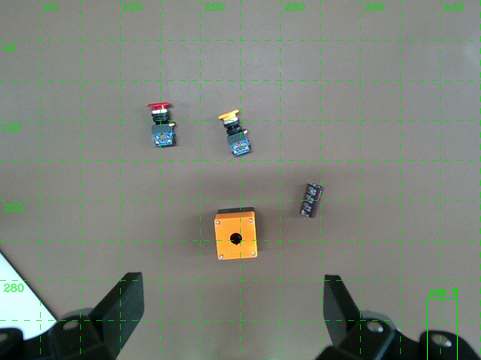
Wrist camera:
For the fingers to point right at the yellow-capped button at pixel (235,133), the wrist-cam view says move up.
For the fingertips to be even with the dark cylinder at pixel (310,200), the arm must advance 41.7 cm.
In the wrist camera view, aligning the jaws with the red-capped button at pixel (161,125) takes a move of 15.6 cm left and 9.5 cm up.
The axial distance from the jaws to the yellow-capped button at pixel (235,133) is 40.9 cm.
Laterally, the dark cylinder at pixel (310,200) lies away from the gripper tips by 11.7 cm right.
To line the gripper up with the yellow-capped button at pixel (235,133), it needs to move 2.4 cm left.
